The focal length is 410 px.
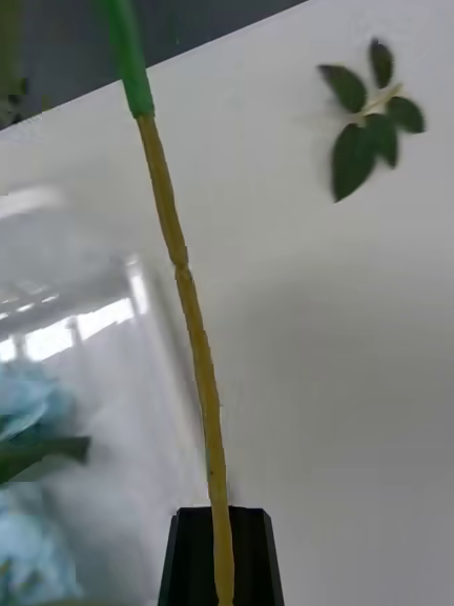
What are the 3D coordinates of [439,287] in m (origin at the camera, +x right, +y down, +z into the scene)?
(0.189, -0.013, 0.365)

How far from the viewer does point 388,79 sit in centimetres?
40.0

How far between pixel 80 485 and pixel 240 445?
129mm

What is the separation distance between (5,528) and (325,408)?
24.1 centimetres

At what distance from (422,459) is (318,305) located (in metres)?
0.15

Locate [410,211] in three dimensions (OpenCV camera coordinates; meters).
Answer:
(0.170, -0.084, 0.383)

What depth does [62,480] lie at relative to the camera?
1.040 ft

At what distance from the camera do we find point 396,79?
0.42m

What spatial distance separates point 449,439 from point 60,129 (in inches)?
17.67

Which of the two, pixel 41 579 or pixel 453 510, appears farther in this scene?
pixel 453 510

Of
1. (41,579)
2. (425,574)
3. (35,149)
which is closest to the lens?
(41,579)

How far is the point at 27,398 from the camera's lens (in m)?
0.31

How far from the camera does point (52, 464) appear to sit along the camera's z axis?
1.051ft

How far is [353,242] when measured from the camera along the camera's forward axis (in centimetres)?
37.5

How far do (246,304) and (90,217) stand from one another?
0.538ft

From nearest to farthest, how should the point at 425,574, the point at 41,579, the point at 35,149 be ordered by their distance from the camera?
1. the point at 41,579
2. the point at 425,574
3. the point at 35,149

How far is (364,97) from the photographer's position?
0.40 metres

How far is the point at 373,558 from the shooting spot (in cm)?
31.1

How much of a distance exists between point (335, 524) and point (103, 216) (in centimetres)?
32.8

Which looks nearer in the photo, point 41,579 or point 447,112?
point 41,579

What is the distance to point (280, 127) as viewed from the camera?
1.324 feet

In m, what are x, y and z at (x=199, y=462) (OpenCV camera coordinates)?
(-0.021, 0.119, 0.304)
